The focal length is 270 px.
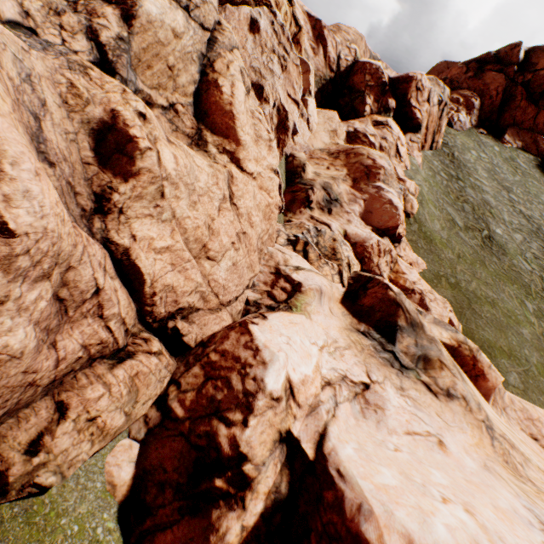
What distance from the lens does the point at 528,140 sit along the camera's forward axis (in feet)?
120

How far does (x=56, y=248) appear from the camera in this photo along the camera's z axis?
12.8 ft

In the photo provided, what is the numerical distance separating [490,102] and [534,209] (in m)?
17.6

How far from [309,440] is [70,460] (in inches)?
167

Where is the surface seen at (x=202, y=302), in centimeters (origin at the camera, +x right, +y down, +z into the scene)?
(-186, 82, 726)

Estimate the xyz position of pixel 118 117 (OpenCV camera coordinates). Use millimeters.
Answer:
(-2912, -2925, 5167)

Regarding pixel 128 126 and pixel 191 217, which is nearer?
pixel 128 126

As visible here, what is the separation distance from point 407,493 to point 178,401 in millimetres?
4403

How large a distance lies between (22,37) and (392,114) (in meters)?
27.3

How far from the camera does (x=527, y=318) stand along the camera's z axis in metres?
18.8

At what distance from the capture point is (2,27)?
395 cm

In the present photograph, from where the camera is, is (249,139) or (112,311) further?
(249,139)

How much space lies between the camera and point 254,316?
7.72m

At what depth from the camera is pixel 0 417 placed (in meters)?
4.05

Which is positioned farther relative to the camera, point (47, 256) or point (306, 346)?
point (306, 346)

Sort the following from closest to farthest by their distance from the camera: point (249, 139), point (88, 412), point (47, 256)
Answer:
point (47, 256) < point (88, 412) < point (249, 139)

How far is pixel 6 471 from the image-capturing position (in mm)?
4001

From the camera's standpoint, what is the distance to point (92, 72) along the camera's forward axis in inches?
201

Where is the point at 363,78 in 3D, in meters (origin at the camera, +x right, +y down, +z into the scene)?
(7.77, -16.33, 23.03)

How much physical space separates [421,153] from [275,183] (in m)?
24.0

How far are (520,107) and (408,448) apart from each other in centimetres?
4996

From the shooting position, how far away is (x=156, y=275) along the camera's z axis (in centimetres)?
600

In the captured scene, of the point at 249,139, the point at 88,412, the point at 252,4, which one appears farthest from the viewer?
the point at 252,4
